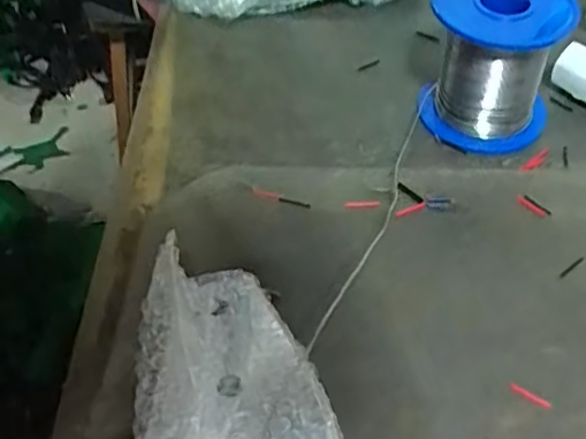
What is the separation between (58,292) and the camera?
0.862 metres

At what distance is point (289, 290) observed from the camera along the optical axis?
26.3 cm

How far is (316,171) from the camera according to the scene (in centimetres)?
30.5

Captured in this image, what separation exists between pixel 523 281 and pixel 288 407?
0.385ft

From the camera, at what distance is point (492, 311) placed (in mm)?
253

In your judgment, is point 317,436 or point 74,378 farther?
point 74,378

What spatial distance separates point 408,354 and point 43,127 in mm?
1350

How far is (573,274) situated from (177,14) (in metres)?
0.288

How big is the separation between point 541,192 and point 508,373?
99 millimetres

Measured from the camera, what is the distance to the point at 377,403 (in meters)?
0.230

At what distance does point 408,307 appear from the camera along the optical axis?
0.257m

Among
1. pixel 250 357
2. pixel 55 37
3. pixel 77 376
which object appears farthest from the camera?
pixel 55 37

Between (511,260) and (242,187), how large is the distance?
12.4 centimetres

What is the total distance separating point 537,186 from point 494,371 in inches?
4.10

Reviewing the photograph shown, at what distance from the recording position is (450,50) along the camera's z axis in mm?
319

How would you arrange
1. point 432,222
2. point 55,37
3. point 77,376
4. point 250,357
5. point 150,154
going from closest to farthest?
point 250,357
point 77,376
point 432,222
point 150,154
point 55,37

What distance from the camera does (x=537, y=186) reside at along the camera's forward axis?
299mm

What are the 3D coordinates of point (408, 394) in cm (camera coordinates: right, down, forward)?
(4.2, 6.4, 23.2)

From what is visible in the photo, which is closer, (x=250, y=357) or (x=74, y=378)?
(x=250, y=357)

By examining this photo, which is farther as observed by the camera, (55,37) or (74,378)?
(55,37)

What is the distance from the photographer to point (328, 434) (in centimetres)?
19.8

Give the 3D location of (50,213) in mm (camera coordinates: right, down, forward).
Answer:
(-350, -8, 961)

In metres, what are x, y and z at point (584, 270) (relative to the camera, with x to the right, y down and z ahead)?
(0.123, 0.021, 0.265)
